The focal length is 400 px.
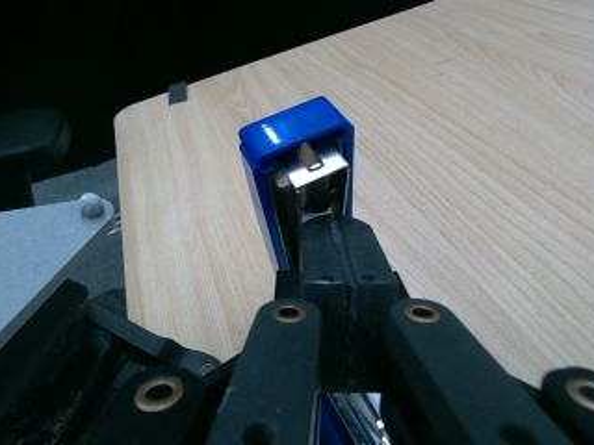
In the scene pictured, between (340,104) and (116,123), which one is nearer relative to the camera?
(340,104)

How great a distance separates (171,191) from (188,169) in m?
0.028

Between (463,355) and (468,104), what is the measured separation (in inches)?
12.07

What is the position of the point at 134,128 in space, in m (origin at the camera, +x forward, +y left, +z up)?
(0.405, 0.163, 0.094)

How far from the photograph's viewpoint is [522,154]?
26.7cm

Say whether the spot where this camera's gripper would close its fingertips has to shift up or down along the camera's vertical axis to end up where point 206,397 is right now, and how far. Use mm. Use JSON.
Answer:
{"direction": "down", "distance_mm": 18}

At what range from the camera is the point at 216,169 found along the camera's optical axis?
32.4cm

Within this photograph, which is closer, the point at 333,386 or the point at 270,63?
the point at 333,386

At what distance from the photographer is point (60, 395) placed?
0.118 metres

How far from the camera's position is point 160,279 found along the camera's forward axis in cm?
24.9

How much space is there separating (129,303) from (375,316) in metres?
0.200

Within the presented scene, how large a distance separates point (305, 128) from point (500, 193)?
0.191 meters

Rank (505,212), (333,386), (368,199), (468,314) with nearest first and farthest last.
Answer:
1. (333,386)
2. (468,314)
3. (505,212)
4. (368,199)

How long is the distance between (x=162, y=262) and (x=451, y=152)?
21.1cm

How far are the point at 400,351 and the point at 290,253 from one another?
75 millimetres

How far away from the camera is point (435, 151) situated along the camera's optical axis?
0.288m

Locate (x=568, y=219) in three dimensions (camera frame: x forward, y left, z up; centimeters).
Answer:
(22.2, -15.1, 0.2)

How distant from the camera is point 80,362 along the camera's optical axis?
0.413 ft

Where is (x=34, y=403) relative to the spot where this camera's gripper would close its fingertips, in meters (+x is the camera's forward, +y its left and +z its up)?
(0.002, 0.084, -0.045)

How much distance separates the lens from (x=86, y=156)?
127.2cm

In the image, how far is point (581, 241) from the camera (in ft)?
0.689

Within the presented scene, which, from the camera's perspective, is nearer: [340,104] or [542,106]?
[542,106]

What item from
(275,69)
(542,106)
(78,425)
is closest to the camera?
(78,425)

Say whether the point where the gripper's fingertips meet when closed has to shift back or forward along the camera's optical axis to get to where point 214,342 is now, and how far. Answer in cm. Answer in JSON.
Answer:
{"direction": "forward", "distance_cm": 9.7}

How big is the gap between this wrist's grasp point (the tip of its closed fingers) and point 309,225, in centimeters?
0.9

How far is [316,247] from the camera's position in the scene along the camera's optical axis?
9.3cm

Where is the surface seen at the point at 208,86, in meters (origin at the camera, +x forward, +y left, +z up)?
(0.445, 0.097, 0.151)
